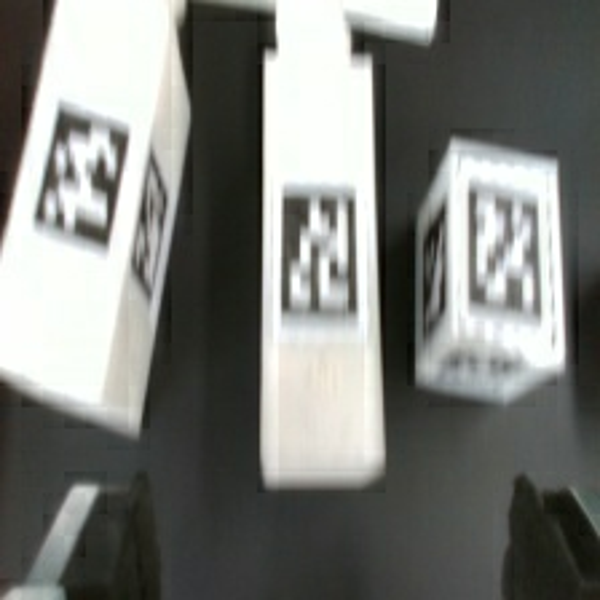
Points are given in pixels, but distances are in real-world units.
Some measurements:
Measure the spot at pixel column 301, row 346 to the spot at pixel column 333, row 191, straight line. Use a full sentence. The real-world distance between the spot at pixel column 301, row 346 and the spot at pixel column 333, row 191 is approximately 2.6 centimetres.
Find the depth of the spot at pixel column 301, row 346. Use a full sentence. Along the camera's viewing axis, the spot at pixel column 301, row 346 is 10.6 centimetres out.
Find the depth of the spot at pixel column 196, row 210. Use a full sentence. From the lens, the spot at pixel column 196, row 210 is about 14.1 centimetres away.
